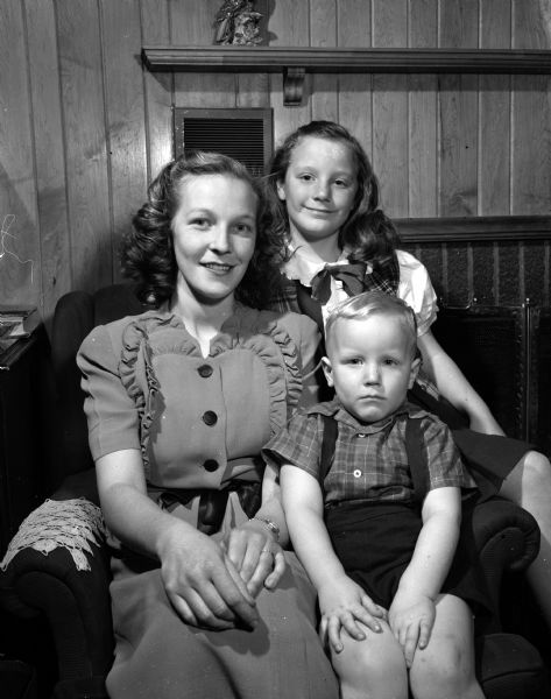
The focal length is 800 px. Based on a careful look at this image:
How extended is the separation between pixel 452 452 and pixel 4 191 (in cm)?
174

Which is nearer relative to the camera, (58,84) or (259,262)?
(259,262)

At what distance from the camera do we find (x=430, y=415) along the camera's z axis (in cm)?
160

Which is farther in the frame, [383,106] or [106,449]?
[383,106]

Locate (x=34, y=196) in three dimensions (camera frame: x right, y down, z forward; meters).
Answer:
(-0.79, -0.50, 2.60)

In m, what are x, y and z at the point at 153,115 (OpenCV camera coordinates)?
(-0.40, -0.77, 2.63)

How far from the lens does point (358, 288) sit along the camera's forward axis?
7.04 ft

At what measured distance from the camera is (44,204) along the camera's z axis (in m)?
2.62

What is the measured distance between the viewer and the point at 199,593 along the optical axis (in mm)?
1262

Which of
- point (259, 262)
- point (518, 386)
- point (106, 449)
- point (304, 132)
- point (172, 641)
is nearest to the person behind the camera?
point (172, 641)

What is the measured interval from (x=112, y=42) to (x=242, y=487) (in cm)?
164

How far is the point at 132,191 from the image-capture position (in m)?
2.68

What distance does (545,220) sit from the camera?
2.91 meters

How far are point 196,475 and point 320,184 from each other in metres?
0.96

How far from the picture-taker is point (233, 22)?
8.46 ft

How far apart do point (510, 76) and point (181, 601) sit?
7.57ft

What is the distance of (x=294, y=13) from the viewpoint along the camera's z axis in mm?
2658

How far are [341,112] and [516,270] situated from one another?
2.86ft

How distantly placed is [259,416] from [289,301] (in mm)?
546

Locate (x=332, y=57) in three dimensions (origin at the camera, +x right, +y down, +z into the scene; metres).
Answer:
(0.19, -0.95, 2.61)

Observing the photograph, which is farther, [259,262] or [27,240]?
[27,240]

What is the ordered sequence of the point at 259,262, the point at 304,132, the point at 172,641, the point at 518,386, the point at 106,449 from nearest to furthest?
the point at 172,641
the point at 106,449
the point at 259,262
the point at 304,132
the point at 518,386

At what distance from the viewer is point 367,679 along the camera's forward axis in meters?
1.25
